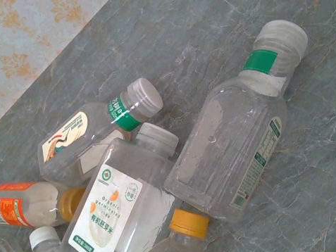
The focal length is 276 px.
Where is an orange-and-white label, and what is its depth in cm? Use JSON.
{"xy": [20, 203], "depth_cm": 32.6}
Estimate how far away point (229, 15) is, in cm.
30.2
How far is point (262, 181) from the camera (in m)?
0.237
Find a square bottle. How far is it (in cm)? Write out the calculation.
Pixel: (239, 141)
Opposite edges: (199, 209), (292, 23)
Span in pixels = √((292 − 199)² + (209 − 23)²) = 208 px
Actual span ≈ 16.2 cm
Distance from the camera = focal length × actual span ÷ span in pixels = 276 × 16.2 ÷ 208 = 21.5 cm
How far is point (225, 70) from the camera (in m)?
0.287
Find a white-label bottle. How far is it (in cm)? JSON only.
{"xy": [119, 211], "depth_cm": 24.8}
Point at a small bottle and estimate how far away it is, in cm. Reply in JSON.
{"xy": [98, 127], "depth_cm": 29.3}
